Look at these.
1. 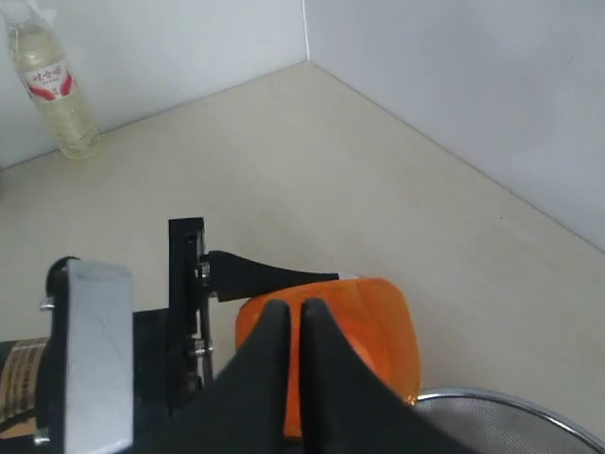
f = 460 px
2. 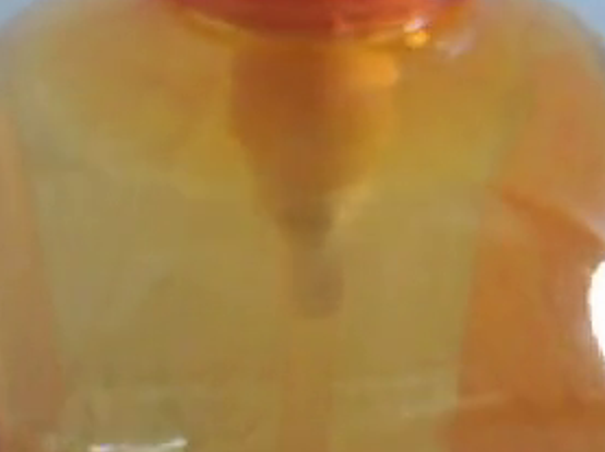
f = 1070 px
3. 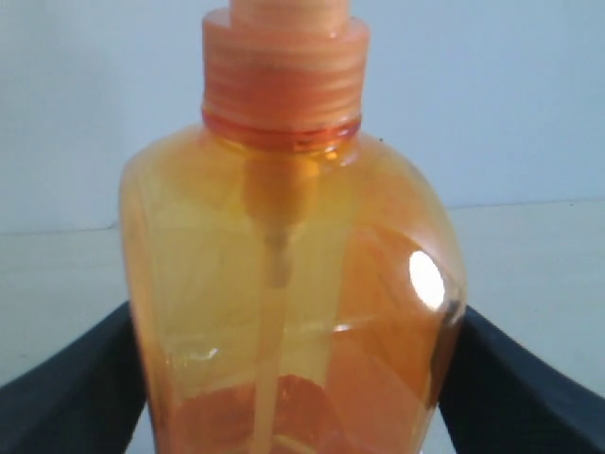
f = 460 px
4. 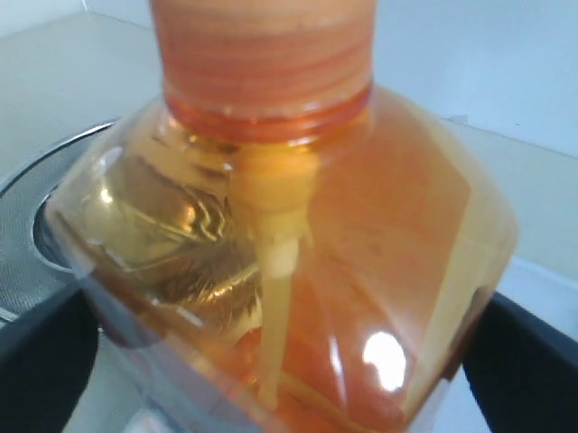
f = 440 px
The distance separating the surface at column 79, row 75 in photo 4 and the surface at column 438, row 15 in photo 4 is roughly 51.3 cm.
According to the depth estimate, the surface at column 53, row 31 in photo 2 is 44.0 cm from the camera.
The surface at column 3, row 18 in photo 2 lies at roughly 43.7 cm from the camera.
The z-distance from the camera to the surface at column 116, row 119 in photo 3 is 39.8 cm.
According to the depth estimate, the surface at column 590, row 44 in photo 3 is 41.5 cm from the camera.
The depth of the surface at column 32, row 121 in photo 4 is 56.2 cm.
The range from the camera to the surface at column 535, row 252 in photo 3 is 42.0 cm.
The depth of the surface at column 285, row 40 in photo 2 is 43.3 cm.
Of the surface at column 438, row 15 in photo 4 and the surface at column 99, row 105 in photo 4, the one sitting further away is the surface at column 99, row 105 in photo 4.
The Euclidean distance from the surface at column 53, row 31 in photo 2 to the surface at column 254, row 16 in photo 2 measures 8.0 cm.
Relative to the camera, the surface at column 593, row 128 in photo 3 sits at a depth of 45.9 cm.
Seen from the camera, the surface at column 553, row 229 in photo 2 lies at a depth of 39.6 cm.
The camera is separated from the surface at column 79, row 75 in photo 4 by 66.7 cm.
